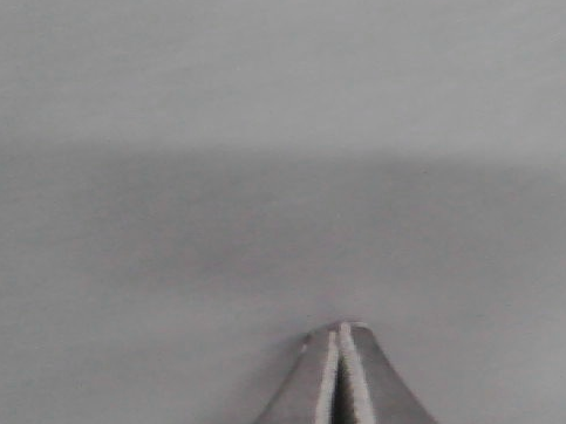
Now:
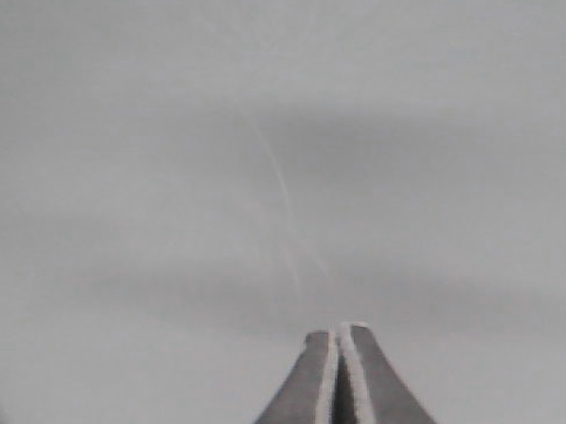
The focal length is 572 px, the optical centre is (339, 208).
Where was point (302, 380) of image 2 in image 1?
on the gripper
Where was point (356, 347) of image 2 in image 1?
on the gripper
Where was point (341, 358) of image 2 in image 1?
on the gripper
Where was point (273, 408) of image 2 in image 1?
on the gripper
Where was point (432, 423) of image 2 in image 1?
on the gripper
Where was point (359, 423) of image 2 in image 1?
on the gripper
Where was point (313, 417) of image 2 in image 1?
on the gripper
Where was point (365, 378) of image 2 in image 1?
on the gripper
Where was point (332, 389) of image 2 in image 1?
on the gripper
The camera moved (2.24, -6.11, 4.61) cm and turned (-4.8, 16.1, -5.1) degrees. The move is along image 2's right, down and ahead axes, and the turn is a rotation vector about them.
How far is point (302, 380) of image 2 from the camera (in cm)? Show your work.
Match in image 1: it moves with the camera, so can't triangulate
Depth ≈ 9.0 cm
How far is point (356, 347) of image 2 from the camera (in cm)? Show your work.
Match in image 1: it moves with the camera, so can't triangulate
Depth ≈ 10.2 cm
